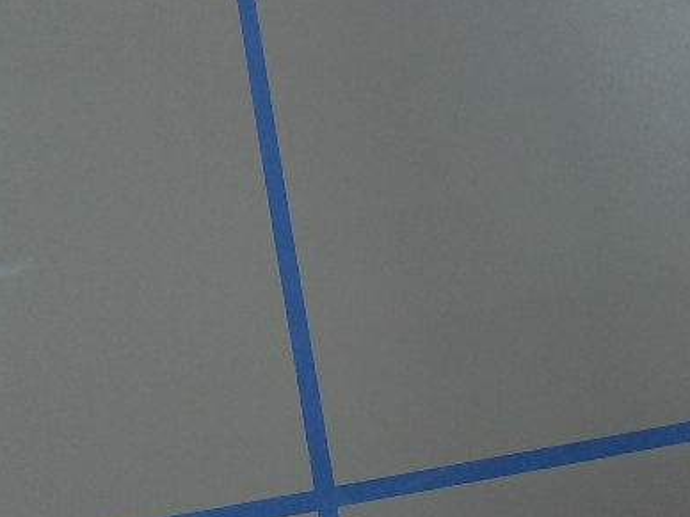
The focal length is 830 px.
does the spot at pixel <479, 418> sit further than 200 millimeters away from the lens Yep
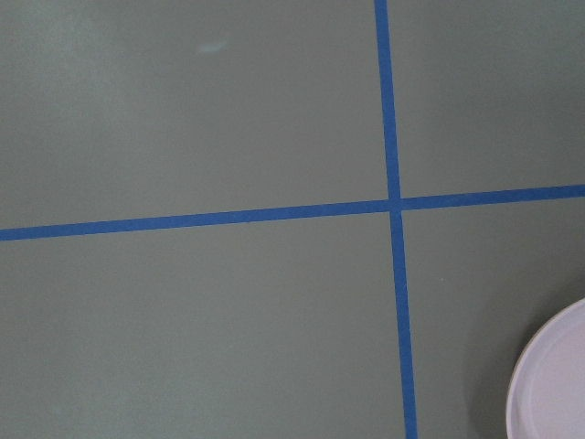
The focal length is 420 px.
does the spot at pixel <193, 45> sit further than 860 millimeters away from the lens Nope
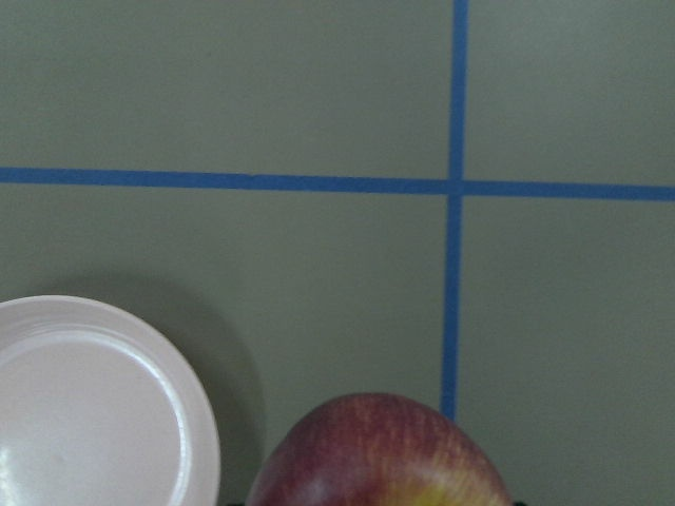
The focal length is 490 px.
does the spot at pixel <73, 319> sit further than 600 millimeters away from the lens Nope
